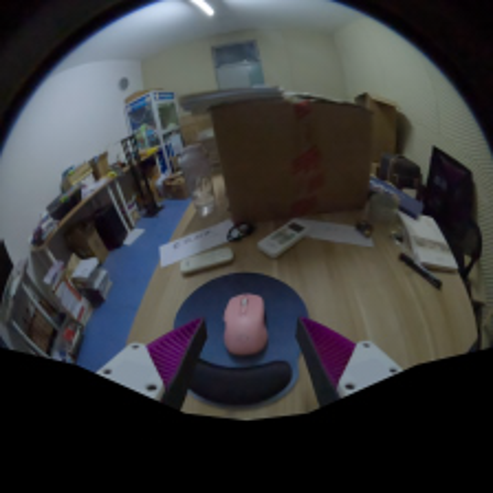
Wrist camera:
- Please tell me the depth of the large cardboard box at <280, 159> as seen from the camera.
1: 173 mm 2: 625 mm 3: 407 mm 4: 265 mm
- 3: 407 mm
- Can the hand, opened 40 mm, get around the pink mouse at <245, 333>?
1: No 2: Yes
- 1: No
